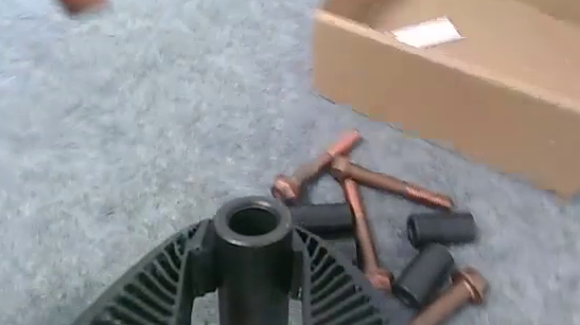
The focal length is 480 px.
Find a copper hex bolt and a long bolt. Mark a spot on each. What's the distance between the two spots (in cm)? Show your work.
Copper hex bolt: at (469, 288), depth: about 25.1 cm
Long bolt: at (344, 168), depth: about 29.4 cm
Gap across the image: about 8.5 cm
Depth gap = 29.4 - 25.1 = 4.3 cm
Straight-line distance = sqrt(gap across the image^2 + depth gap^2) = sqrt(8.5^2 + 4.3^2) = 9.5 cm
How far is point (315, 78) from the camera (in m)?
0.342
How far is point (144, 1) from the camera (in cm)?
42.9
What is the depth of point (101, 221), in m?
0.293
